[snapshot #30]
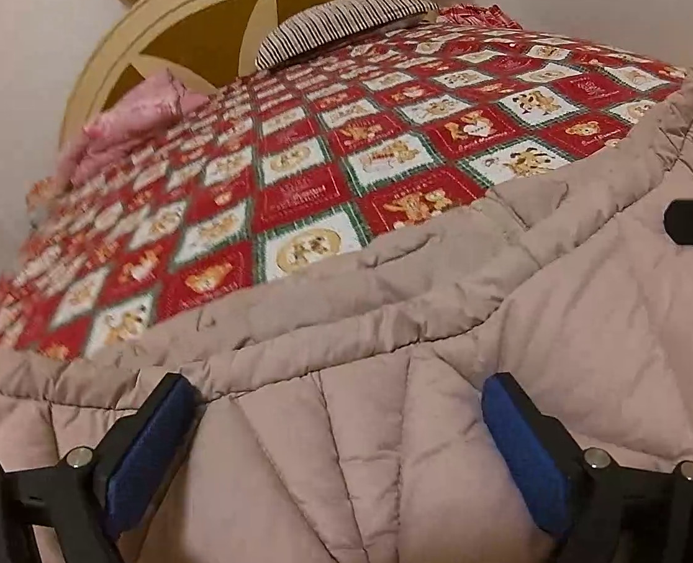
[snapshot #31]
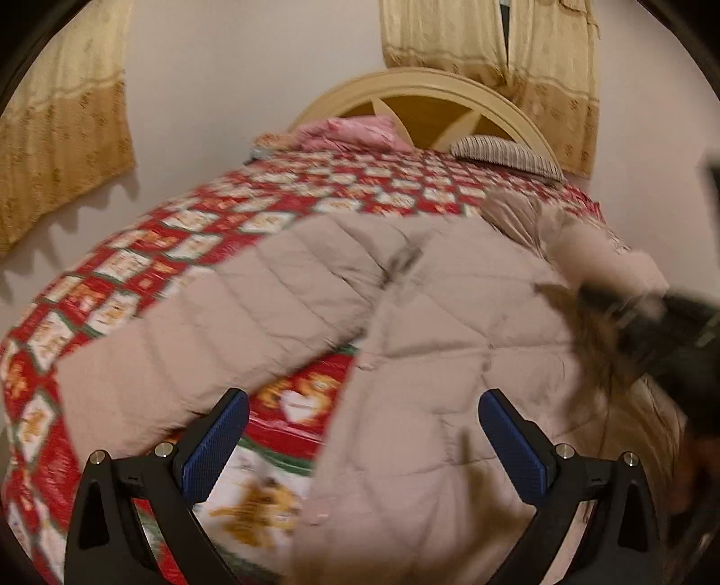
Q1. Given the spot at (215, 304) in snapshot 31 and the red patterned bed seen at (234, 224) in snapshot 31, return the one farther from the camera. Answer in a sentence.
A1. For the spot at (215, 304) in snapshot 31 versus the red patterned bed seen at (234, 224) in snapshot 31, the deeper object is the red patterned bed seen at (234, 224) in snapshot 31.

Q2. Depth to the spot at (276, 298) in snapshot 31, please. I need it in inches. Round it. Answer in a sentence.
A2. The picture puts the spot at (276, 298) in snapshot 31 at a depth of 9 inches.

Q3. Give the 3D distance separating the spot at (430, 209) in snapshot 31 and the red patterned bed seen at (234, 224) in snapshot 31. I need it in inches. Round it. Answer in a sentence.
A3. The actual distance between the spot at (430, 209) in snapshot 31 and the red patterned bed seen at (234, 224) in snapshot 31 is close to 14 inches.

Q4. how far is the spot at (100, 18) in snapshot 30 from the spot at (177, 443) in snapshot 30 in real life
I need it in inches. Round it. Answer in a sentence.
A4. The spot at (177, 443) in snapshot 30 and the spot at (100, 18) in snapshot 30 sit about 63 inches from each other.

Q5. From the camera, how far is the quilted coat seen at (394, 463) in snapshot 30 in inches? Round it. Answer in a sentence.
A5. Seen from the camera, the quilted coat seen at (394, 463) in snapshot 30 lies at a depth of 4 inches.

